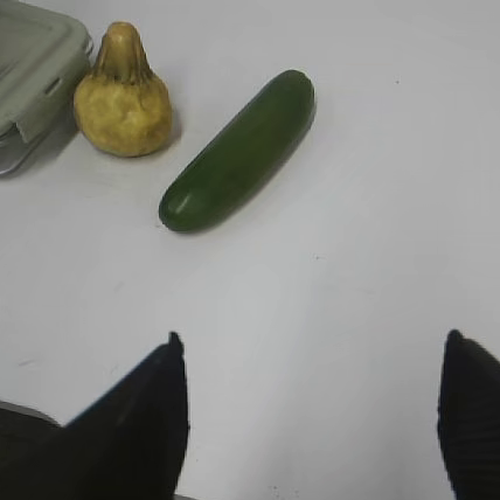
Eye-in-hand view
1. Where does the cucumber sit, left or right, with respect to the gripper? Tell me briefly.
It's left for the cucumber.
2. Operator question: how far should I jog the arm left/right and up/down to center on the pear (metres)? Tell me briefly.
Translate 0.126 m left and 0.012 m up.
3. If the hand keeps moving straight where it points, how far until the fingertips are level with the cucumber (metres)? Tell me briefly.
0.305 m ahead.
4. Determine if the end effector, advanced 0.19 m along its pointing direction, would still be short of the pear.
yes
